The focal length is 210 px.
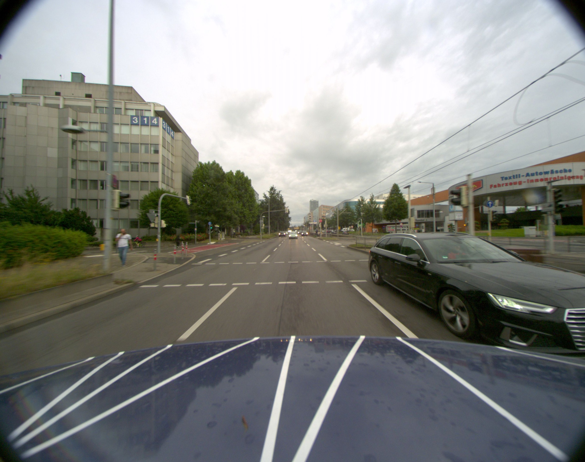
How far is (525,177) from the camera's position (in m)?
48.7

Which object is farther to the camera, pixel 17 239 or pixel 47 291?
pixel 17 239

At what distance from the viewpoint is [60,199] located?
110 feet

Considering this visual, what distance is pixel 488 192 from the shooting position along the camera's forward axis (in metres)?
56.6

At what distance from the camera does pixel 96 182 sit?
3523 cm

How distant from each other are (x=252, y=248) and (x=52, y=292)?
15766mm

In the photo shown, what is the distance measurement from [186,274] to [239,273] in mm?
2208

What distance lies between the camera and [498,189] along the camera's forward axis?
52.1m

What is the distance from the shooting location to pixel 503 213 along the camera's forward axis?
75.1 metres

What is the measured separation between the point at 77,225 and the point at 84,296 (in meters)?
36.7

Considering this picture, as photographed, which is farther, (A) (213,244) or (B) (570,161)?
(B) (570,161)

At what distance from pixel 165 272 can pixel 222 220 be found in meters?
29.1

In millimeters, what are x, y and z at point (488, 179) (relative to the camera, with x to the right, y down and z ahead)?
(51017, -13914, 53687)

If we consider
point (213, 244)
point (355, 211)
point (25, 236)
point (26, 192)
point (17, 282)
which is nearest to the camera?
point (17, 282)

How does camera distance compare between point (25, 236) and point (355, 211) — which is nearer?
point (25, 236)

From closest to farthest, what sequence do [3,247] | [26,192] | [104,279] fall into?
[104,279], [3,247], [26,192]

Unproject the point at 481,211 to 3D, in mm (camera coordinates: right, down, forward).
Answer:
(68072, -7823, 74247)

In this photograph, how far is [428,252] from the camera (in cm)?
575

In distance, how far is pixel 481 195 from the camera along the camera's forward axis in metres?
60.0

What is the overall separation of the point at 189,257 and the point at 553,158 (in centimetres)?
8435

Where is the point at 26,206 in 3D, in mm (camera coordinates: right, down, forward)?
(-38384, -3919, 29537)

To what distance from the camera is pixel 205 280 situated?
746 centimetres

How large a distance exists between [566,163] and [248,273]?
7473 centimetres
